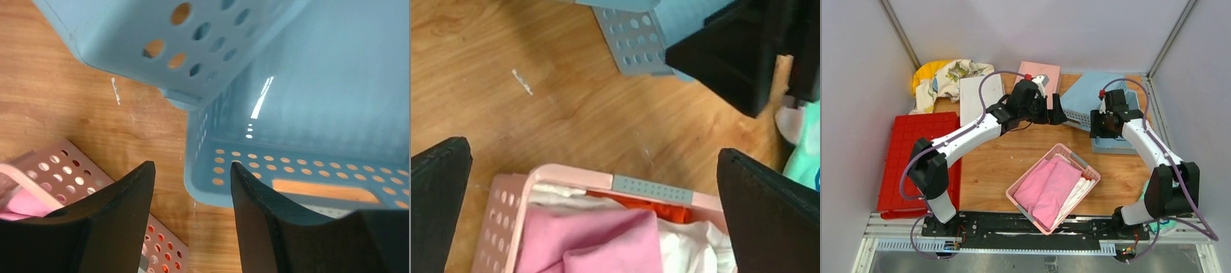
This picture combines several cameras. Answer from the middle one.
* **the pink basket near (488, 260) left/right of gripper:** left
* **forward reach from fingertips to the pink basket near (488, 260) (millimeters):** 21
